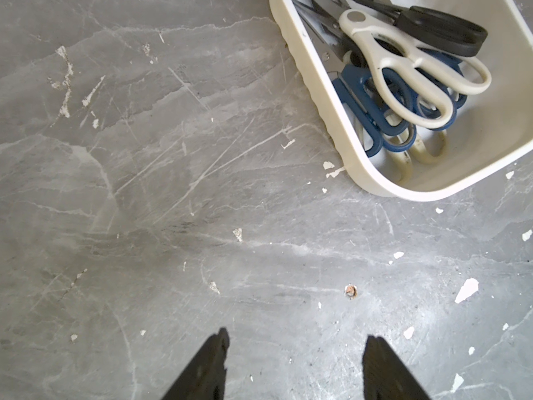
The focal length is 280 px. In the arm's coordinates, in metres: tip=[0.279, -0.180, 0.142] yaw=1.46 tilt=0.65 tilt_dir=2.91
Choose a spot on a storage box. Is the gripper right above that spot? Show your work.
Storage box: pixel (517, 136)
Spot straight below the gripper: (275, 292)
Error right in the image ≈ 0.178 m
Error up in the image ≈ 0.108 m
Image right, in the arm's axes = (cos(yaw), sin(yaw)) = (cos(1.46), sin(1.46)) = (0.111, 0.994)
Image up, in the arm's axes = (-sin(yaw), cos(yaw)) = (-0.994, 0.111)
Move = error right × image right + error up × image up = 0.178 × (0.111, 0.994) + 0.108 × (-0.994, 0.111) = (-0.088, 0.189) m
Goal = tip + move = (0.279, -0.180) + (-0.088, 0.189) = (0.191, 0.009) m
Length of the move = √((-0.088)² + 0.189²) = 0.208 m
Lined up (within 0.02 m)? 0.208 ≥ 0.02, so no
